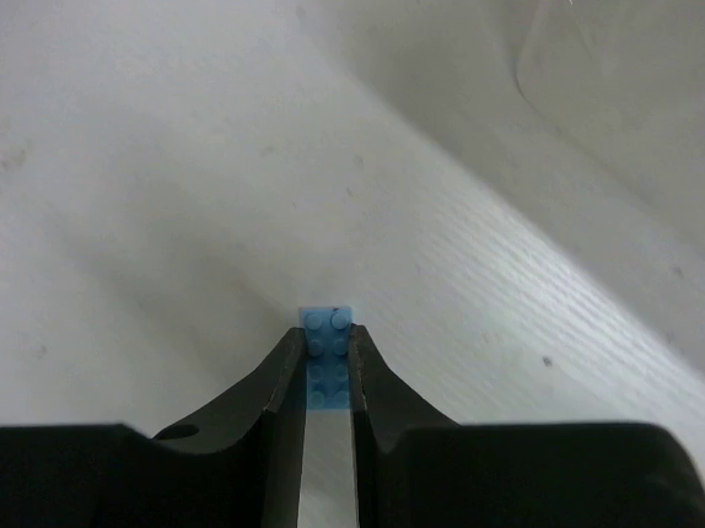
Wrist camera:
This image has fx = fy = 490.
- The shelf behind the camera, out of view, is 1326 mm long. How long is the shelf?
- The shelf is 1326 mm long.
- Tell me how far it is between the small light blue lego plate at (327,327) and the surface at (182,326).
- 1.9 in.
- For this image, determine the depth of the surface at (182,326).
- 6.1 in.
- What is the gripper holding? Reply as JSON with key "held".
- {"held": "blue toy brick"}
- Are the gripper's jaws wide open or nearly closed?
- The gripper's jaws are nearly closed.
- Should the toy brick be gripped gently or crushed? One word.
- Gently
